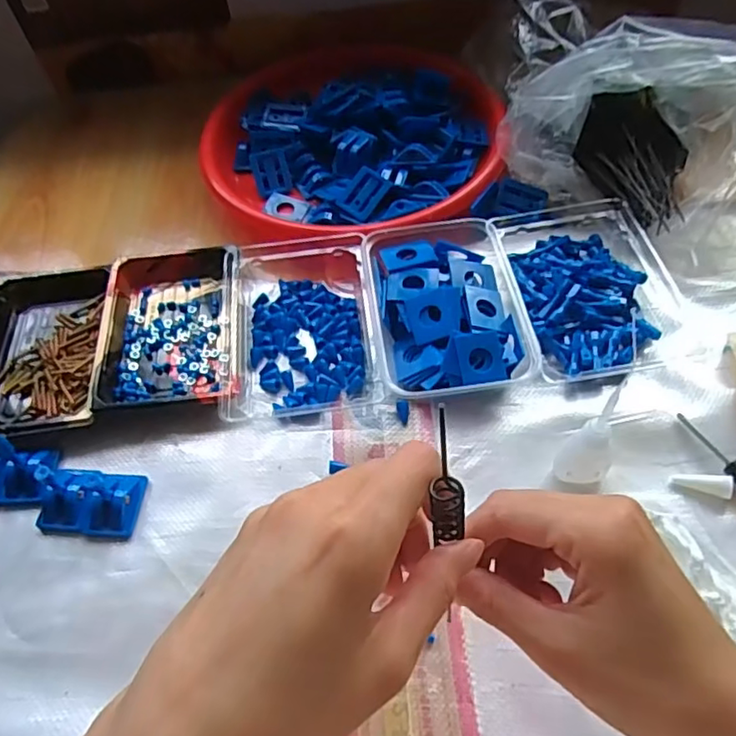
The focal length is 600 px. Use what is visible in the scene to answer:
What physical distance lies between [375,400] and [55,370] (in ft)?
0.857

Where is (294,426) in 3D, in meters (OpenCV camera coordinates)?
(-0.056, 0.044, 0.455)

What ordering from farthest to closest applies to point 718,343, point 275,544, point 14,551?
point 718,343
point 14,551
point 275,544

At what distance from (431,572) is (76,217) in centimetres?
56.0

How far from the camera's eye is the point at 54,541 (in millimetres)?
412

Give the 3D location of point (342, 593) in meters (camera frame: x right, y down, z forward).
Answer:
(-0.008, 0.068, 0.181)

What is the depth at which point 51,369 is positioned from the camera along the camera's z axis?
490 millimetres

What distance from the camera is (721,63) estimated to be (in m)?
0.501

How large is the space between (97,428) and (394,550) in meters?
0.333

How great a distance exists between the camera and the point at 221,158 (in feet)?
2.014

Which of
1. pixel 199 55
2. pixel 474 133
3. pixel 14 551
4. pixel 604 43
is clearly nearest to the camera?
pixel 14 551

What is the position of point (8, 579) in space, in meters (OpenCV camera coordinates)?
(-0.238, 0.140, 0.399)

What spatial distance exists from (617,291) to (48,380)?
461 mm

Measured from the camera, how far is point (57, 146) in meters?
0.692

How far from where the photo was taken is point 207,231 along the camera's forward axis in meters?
0.596

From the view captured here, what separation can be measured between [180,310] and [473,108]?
1.174ft

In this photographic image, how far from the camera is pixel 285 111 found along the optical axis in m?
0.639

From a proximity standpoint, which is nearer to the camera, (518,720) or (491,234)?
(518,720)

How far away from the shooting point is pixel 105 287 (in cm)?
53.0

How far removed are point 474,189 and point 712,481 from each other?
1.000ft

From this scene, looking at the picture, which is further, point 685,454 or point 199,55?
point 199,55

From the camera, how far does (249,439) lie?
17.78 inches

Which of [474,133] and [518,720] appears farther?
[474,133]
